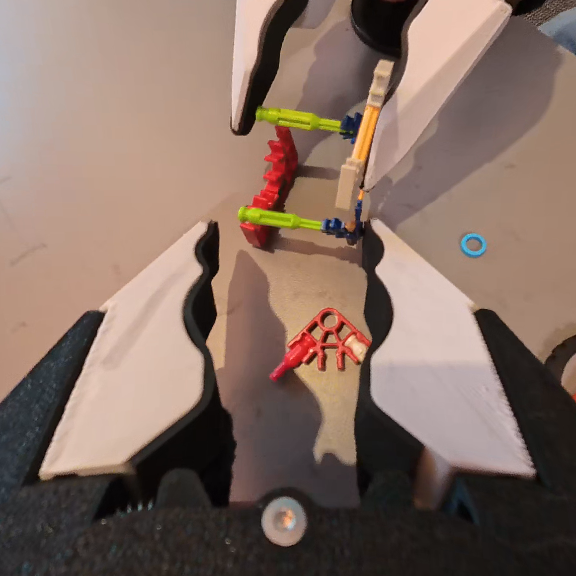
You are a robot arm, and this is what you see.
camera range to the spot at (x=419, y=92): 11.6 cm.
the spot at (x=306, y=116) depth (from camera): 14.4 cm.
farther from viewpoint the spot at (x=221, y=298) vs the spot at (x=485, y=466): The spot at (x=221, y=298).
